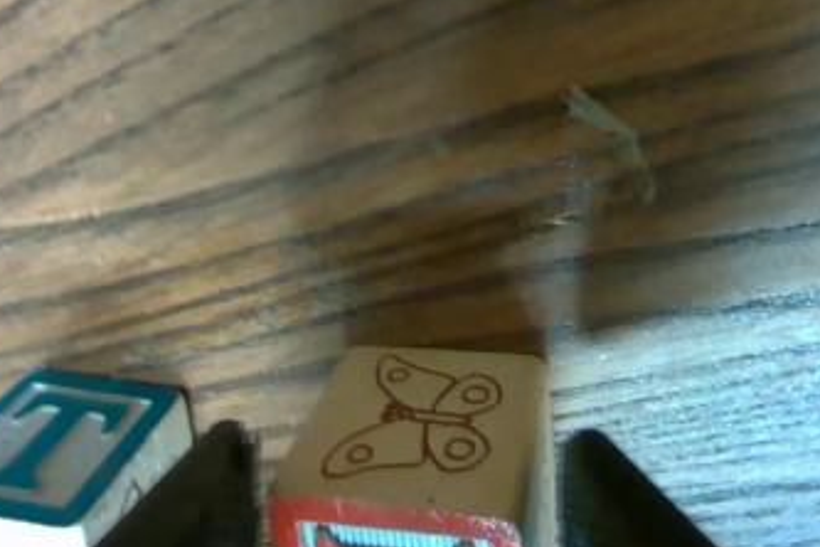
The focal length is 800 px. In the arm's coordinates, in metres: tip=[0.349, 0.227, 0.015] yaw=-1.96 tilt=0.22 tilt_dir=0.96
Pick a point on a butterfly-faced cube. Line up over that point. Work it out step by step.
Butterfly-faced cube: pixel (412, 513)
Where the gripper would land: (427, 467)
Gap right in the picture ≈ 0.000 m
Gap up in the picture ≈ 0.004 m
Picture right, in the arm's axes = (cos(yaw), sin(yaw)) = (cos(-1.96), sin(-1.96)) = (-0.379, -0.925)
Picture up, in the arm's axes = (-sin(yaw), cos(yaw)) = (0.925, -0.379)
Move = gap right × picture right + gap up × picture up = 0.000 × (-0.379, -0.925) + 0.004 × (0.925, -0.379) = (0.004, -0.002) m
New position = tip + move = (0.349, 0.227) + (0.004, -0.002) = (0.353, 0.225) m
Distance to move = √(0.004² + (-0.002)²) = 0.004 m
Lined up to begin with (within 0.02 m)? 0.004 < 0.02, so yes
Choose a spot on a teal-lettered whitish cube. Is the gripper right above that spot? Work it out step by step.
Teal-lettered whitish cube: pixel (28, 486)
Where the gripper would land: (427, 467)
Gap right in the picture ≈ -0.057 m
Gap up in the picture ≈ -0.014 m
Picture right, in the arm's axes = (cos(yaw), sin(yaw)) = (cos(-1.96), sin(-1.96)) = (-0.379, -0.925)
Picture up, in the arm's axes = (-sin(yaw), cos(yaw)) = (0.925, -0.379)
Move = gap right × picture right + gap up × picture up = -0.057 × (-0.379, -0.925) + (-0.014) × (0.925, -0.379) = (0.009, 0.058) m
New position = tip + move = (0.349, 0.227) + (0.009, 0.058) = (0.358, 0.285) m
Distance to move = √(0.009² + 0.058²) = 0.059 m
Lined up (within 0.02 m)? 0.059 ≥ 0.02, so no
